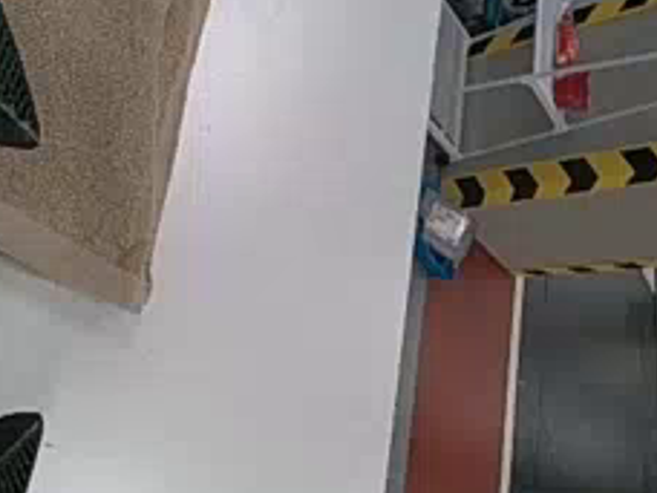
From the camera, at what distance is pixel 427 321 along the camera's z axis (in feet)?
7.618

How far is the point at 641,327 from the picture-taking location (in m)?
5.454

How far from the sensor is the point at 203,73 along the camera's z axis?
0.335m

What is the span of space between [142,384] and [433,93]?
213.7 cm

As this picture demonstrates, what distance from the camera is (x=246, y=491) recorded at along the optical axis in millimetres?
332

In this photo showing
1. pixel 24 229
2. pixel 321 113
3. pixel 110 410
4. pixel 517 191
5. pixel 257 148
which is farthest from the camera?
pixel 517 191

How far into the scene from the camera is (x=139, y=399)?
280 millimetres

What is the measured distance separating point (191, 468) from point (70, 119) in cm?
17.4

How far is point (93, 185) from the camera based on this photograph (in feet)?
0.827

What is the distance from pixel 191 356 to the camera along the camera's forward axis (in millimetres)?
309

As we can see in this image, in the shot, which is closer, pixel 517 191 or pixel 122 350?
pixel 122 350

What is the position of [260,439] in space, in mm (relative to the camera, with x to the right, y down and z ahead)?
(-38, 108, 344)

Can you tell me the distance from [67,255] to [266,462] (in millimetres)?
172

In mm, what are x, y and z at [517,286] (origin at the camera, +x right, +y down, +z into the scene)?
(905, 199, 3107)

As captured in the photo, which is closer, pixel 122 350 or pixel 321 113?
pixel 122 350

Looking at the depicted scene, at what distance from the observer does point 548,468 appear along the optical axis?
10.688ft

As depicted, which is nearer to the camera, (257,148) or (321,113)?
(257,148)

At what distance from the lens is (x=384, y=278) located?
47.1 centimetres

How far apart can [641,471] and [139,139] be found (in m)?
5.630

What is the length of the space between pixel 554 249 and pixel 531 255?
11.7 cm

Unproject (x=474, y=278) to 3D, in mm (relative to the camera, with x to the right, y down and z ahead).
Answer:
(606, 136, 2697)

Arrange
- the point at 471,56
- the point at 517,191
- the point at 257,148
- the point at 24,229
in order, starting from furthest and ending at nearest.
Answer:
the point at 471,56 > the point at 517,191 > the point at 257,148 > the point at 24,229
